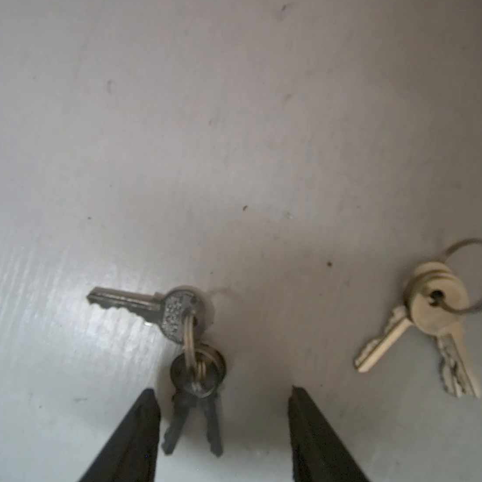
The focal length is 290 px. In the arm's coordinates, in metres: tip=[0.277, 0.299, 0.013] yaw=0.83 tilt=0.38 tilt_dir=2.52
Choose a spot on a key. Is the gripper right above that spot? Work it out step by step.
Key: at (162, 310)
Spot straight below the gripper: (221, 396)
Offset right in the picture ≈ -0.019 m
Offset up in the picture ≈ 0.028 m
Picture right, in the arm's axes = (cos(yaw), sin(yaw)) = (cos(0.83), sin(0.83)) = (0.675, 0.738)
Picture up, in the arm's axes = (-sin(yaw), cos(yaw)) = (-0.738, 0.675)
Move = offset right * picture right + offset up * picture up = -0.019 * (0.675, 0.738) + 0.028 * (-0.738, 0.675) = (-0.033, 0.005) m
Goal = tip + move = (0.277, 0.299) + (-0.033, 0.005) = (0.244, 0.304) m
Distance to move = sqrt((-0.033)^2 + 0.005^2) = 0.033 m
Lined up (within 0.02 m)? 0.033 >= 0.02, so no
